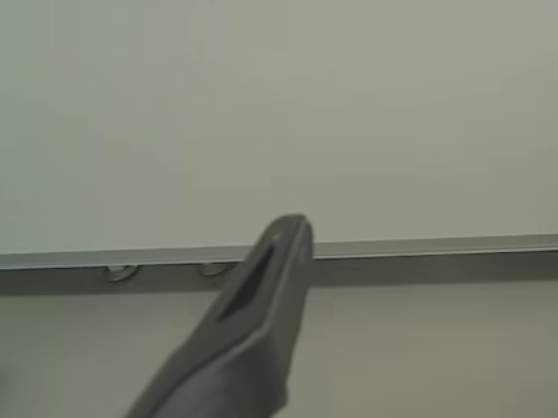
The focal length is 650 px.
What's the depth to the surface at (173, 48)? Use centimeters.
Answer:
51.4 centimeters
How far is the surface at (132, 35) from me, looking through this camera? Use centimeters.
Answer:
51.5 centimeters
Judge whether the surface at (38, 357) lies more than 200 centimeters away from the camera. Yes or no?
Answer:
no
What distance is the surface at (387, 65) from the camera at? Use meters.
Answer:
0.479 meters
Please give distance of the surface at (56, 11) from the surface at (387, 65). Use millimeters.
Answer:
251 millimeters
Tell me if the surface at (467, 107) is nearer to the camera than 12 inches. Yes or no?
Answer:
no
